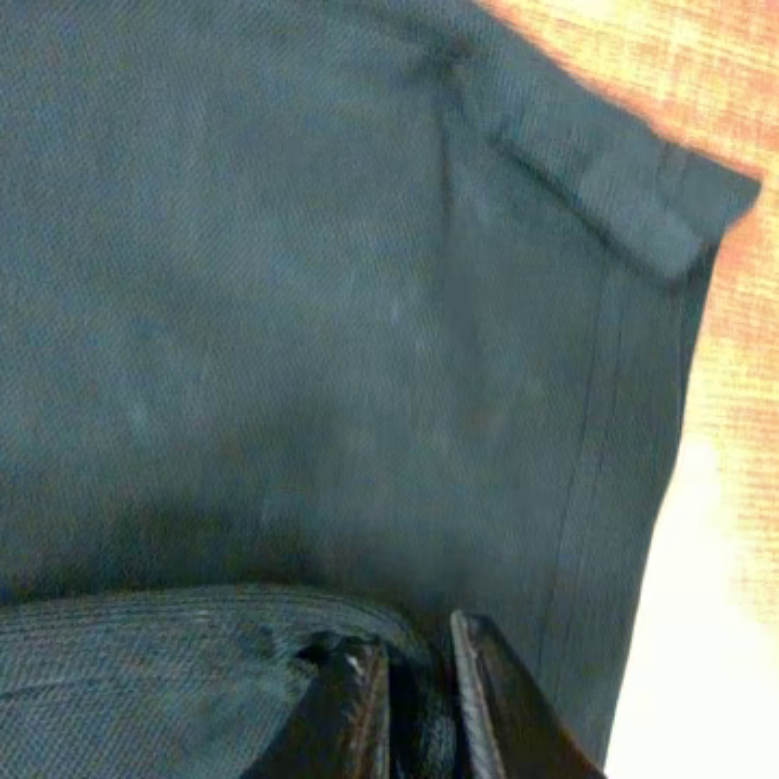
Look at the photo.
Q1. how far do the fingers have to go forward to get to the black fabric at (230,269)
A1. 4.5 centimetres

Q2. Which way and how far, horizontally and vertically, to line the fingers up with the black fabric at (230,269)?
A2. left: 3.5 centimetres, up: 4.0 centimetres

